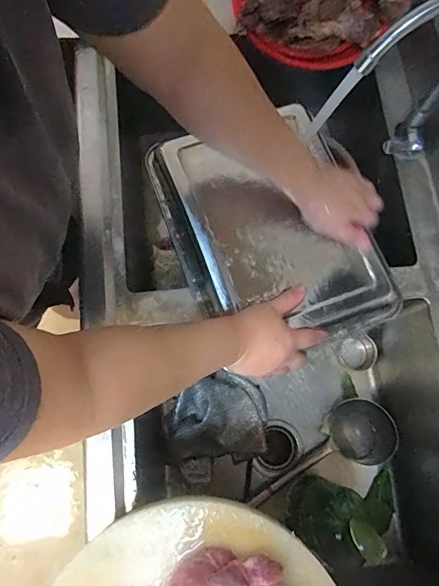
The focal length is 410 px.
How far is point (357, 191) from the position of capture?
22.85 inches

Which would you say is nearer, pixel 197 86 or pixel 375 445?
pixel 197 86

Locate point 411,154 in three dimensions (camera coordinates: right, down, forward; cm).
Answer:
(30.6, -22.1, 66.2)

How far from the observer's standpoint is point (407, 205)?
669mm

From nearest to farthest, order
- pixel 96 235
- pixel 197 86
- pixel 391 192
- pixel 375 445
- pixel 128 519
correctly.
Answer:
pixel 197 86 < pixel 128 519 < pixel 96 235 < pixel 391 192 < pixel 375 445

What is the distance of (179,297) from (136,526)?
0.30 meters

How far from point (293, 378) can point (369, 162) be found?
44.6 cm

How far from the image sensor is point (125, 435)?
57.2cm

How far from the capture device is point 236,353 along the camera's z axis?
509 mm

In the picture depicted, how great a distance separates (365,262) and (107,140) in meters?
0.45

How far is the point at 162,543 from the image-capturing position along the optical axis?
0.49m

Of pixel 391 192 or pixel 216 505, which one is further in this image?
pixel 391 192

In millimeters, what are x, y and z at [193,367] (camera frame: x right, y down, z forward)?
(-27, 80, 444)

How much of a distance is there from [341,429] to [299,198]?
0.51m

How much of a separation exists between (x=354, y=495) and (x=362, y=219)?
428 millimetres

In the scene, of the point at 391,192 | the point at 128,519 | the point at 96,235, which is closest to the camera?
the point at 128,519

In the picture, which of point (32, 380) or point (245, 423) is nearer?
point (32, 380)

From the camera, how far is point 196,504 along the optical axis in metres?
0.51

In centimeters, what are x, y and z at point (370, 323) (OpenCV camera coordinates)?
(22.5, 4.6, 61.7)

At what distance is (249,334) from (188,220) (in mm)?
204

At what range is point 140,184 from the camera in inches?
36.41

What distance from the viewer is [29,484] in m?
1.26

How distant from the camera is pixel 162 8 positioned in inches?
14.48
